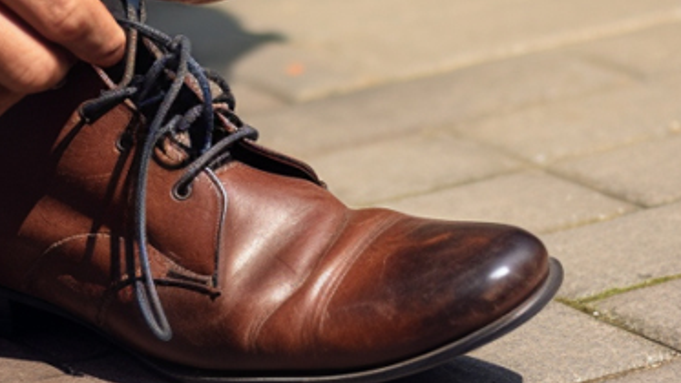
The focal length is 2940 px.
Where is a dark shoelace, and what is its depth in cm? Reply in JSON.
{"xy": [161, 128], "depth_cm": 102.7}
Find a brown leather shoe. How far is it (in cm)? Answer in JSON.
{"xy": [168, 221], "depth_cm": 103.0}
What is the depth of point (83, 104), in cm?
103.4
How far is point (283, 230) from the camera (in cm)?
103.2
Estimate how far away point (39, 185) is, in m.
1.045
